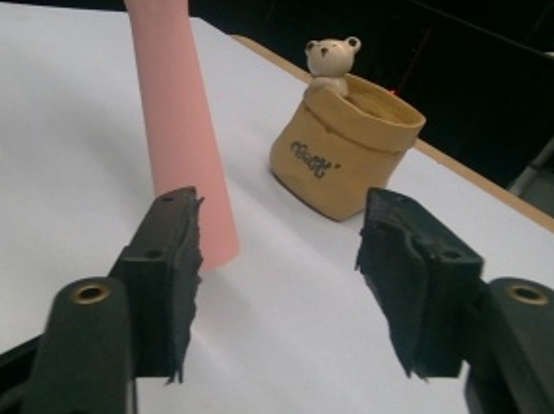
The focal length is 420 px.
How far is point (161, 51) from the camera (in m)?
0.181
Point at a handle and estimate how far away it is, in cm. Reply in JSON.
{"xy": [177, 107], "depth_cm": 18.2}
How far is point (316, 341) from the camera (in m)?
0.197
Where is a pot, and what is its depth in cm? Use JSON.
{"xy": [339, 144], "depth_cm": 25.8}
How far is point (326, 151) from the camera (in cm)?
26.4
